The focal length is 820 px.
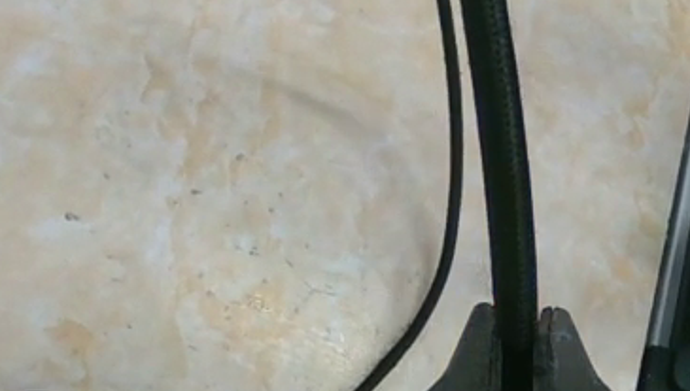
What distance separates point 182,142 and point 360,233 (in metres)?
0.10

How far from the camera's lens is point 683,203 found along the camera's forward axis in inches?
19.15

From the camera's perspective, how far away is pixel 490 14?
0.11 metres

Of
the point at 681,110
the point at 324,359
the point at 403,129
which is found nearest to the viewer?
the point at 324,359

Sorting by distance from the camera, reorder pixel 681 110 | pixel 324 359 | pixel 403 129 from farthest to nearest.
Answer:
pixel 681 110 → pixel 403 129 → pixel 324 359

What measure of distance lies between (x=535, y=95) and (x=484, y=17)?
403mm

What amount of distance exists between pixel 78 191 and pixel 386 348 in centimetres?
16.4

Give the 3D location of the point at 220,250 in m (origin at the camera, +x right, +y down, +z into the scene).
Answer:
(-0.059, 0.027, 0.423)

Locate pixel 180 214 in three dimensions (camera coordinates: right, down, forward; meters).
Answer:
(-0.078, 0.010, 0.427)

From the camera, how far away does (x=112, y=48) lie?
0.46 metres

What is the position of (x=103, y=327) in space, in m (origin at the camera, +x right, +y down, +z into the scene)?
(-0.106, 0.060, 0.399)

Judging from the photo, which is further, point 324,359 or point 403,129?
point 403,129

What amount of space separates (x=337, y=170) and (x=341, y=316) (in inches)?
3.17

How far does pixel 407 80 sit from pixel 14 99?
199mm

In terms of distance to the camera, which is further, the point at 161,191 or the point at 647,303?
the point at 647,303

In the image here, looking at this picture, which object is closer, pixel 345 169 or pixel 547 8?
pixel 345 169

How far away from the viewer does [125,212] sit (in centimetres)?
42.2

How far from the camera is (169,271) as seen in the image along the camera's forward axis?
415 millimetres

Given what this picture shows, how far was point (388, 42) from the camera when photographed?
0.49 metres

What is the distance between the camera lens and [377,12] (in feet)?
1.64

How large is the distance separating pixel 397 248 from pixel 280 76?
11.5 cm

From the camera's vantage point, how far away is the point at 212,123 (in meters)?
0.45

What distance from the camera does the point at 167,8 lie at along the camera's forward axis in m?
0.47
